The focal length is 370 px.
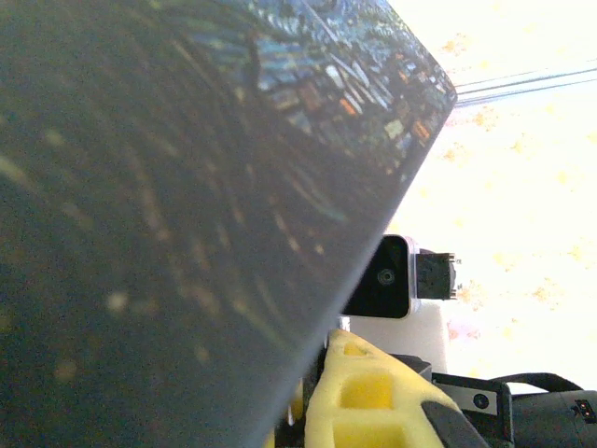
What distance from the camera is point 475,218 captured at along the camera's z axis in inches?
28.19

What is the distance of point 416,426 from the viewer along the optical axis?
0.056m

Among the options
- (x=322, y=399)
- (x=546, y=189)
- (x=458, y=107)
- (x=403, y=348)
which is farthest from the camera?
(x=458, y=107)

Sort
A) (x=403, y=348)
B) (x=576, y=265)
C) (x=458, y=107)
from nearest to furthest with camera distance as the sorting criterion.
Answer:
1. (x=403, y=348)
2. (x=576, y=265)
3. (x=458, y=107)

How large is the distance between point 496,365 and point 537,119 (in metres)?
0.477

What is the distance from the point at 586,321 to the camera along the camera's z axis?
2.027 feet

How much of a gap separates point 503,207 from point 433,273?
2.046 feet

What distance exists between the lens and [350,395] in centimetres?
7.2

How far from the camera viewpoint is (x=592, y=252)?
2.090 feet

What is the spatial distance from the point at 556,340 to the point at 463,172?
34.5cm

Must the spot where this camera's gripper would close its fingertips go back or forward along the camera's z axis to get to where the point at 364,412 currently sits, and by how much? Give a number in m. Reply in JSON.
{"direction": "back", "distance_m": 0.033}

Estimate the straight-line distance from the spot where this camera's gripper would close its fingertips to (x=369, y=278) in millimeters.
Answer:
102

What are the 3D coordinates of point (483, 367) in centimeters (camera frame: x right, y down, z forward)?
(34.0, 25.5, 65.2)

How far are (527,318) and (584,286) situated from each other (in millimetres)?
108

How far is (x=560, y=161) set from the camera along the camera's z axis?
2.252 feet

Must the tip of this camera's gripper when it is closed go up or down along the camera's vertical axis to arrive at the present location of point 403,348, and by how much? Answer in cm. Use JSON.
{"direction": "down", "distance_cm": 2.9}

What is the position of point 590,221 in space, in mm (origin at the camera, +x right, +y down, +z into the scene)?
(529, -6, 649)

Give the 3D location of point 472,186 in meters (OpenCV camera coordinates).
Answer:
(0.358, -0.077, 0.731)

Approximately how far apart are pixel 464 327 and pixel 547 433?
534 mm

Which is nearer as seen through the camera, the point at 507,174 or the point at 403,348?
the point at 403,348

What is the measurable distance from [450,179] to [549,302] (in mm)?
287

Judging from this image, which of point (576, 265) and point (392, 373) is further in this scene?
point (576, 265)

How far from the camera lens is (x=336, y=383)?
0.231 feet

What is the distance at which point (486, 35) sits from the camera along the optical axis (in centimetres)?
62.9

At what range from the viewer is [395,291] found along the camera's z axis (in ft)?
0.596

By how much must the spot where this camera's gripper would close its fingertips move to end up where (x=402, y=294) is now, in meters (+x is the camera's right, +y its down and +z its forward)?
(0.052, 0.000, 0.087)

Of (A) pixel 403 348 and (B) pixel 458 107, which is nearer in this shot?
(A) pixel 403 348
